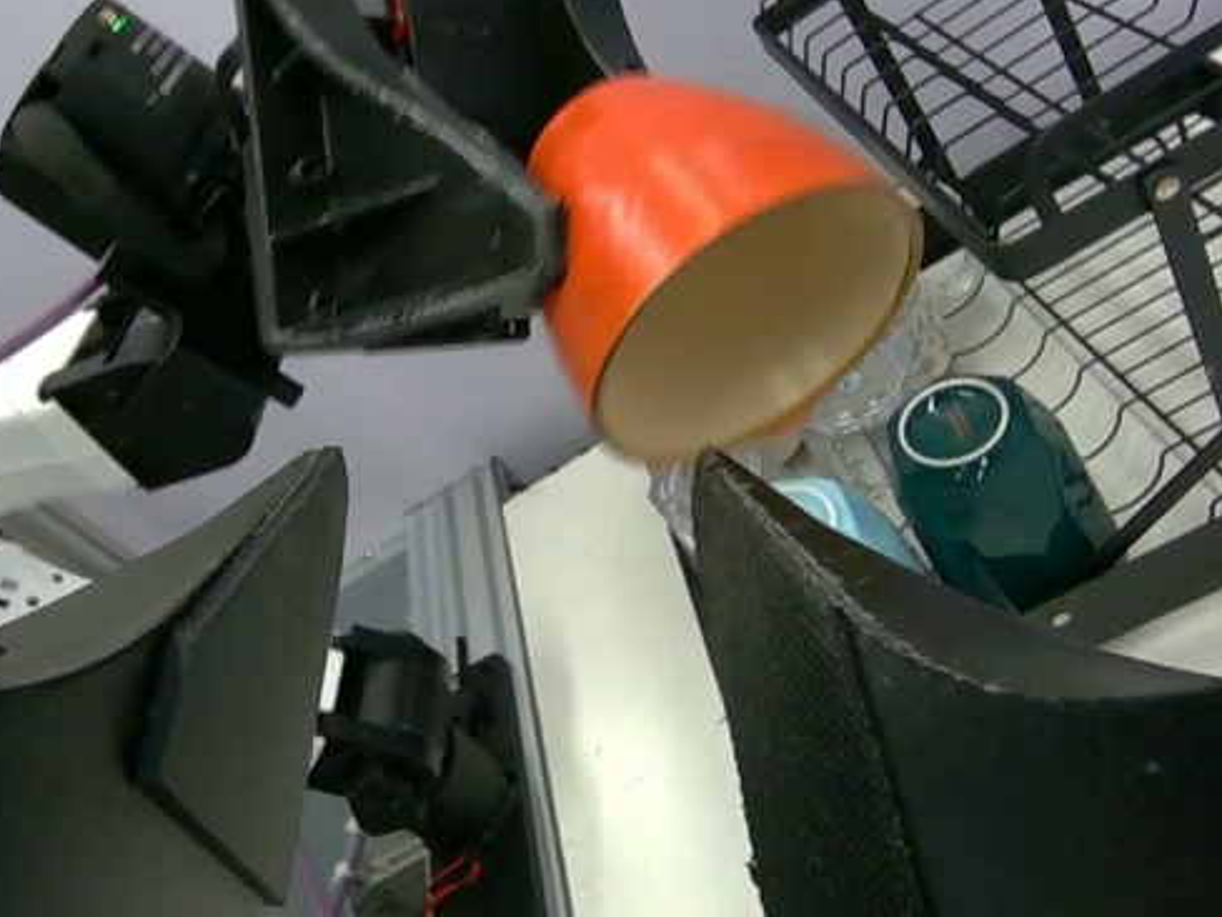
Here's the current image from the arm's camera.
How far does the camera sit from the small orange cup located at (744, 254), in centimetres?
About 15.6 cm.
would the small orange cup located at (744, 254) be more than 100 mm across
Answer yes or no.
No.
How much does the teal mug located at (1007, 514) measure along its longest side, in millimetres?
About 102 mm.
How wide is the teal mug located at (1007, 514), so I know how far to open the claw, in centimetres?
About 7.2 cm.
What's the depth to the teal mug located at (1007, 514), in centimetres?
About 40.3 cm.
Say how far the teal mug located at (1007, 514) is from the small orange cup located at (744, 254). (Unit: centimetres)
About 30.9 cm.
